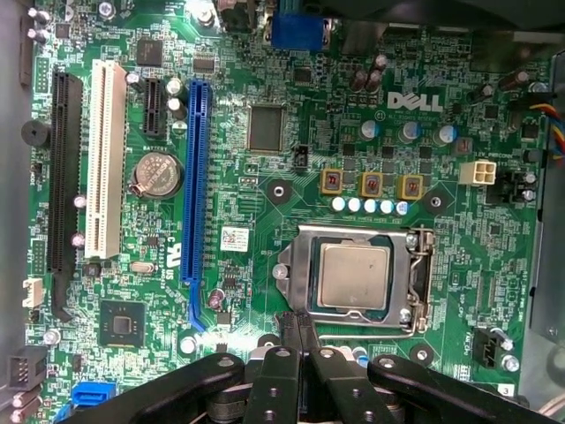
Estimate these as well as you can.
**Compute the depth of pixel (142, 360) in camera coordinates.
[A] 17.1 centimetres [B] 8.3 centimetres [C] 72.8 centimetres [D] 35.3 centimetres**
A

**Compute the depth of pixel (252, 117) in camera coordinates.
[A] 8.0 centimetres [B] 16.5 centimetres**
B

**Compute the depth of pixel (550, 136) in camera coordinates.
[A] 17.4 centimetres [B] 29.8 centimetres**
A

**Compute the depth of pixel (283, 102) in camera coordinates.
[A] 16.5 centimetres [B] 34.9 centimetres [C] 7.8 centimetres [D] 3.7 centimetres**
A

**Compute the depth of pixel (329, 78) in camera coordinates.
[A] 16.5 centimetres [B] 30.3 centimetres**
A

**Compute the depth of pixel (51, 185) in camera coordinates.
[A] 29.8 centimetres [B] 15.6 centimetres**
B

